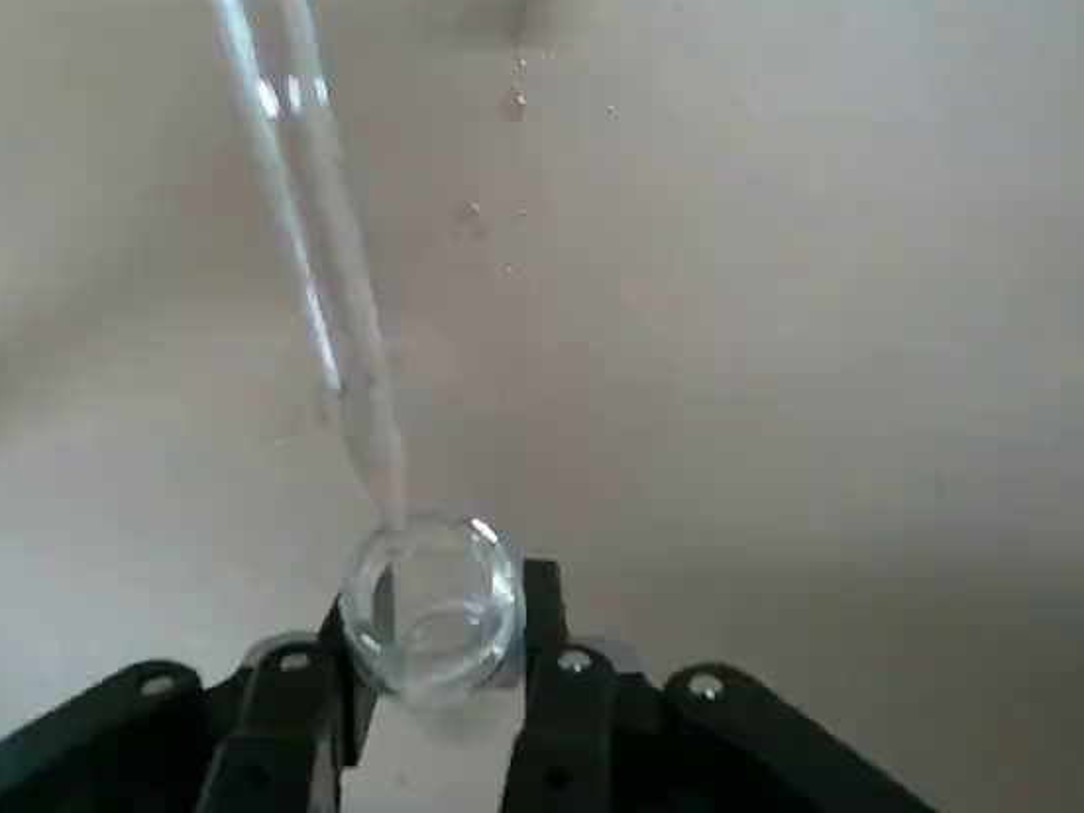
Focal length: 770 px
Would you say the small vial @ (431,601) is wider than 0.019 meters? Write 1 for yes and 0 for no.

1

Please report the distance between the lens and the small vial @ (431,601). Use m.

approx. 0.134 meters

